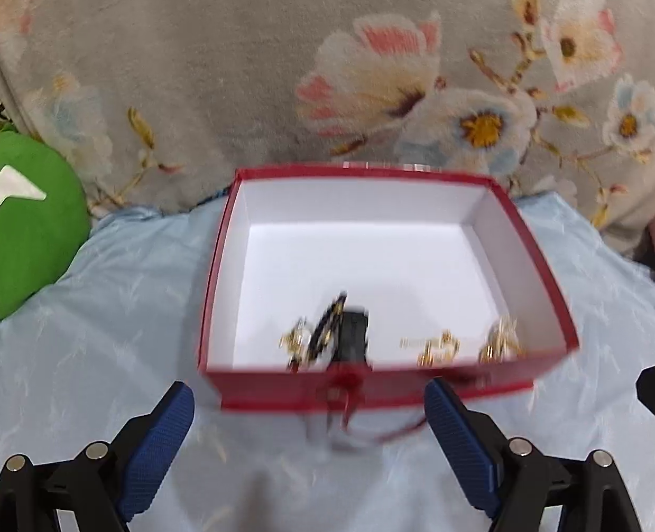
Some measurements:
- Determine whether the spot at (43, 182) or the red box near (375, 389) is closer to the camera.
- Going with the red box near (375, 389).
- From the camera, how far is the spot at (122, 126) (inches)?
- Its depth is about 14.2 in.
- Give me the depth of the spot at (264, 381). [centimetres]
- Somewhere near 21.7 cm.
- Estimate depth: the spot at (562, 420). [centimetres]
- I'd say 25.7 cm.
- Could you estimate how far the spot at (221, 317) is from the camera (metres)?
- It's about 0.275 m away.
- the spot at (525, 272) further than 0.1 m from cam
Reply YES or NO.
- YES
